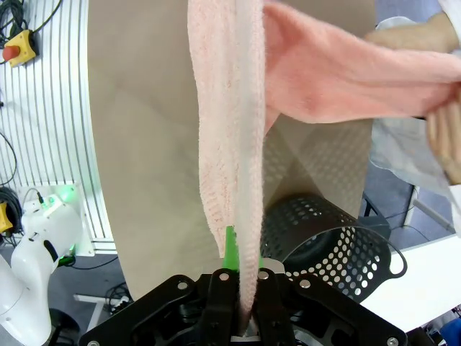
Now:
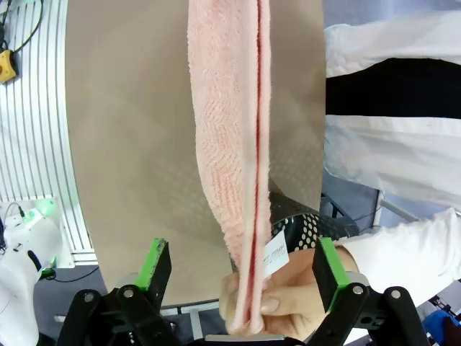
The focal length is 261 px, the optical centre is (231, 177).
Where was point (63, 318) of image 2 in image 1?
[83, 297]
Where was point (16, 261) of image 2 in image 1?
[31, 251]
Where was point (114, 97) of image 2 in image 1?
[139, 81]
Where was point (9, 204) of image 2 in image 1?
[27, 189]
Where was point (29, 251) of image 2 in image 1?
[45, 241]
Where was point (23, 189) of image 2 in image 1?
[43, 174]
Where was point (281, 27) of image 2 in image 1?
[329, 11]
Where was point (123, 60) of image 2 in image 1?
[150, 40]
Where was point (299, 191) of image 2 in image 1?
[339, 193]
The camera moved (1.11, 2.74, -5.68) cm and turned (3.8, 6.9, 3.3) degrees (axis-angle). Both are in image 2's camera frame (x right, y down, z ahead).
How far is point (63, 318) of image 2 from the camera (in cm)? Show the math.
Match in image 1: (83, 297)
Lens distortion: too large to triangulate
Estimated depth ≈ 160.8 cm
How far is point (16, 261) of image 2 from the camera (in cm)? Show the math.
Match in image 1: (31, 251)
Lens distortion: too large to triangulate
Estimated depth ≈ 43.9 cm
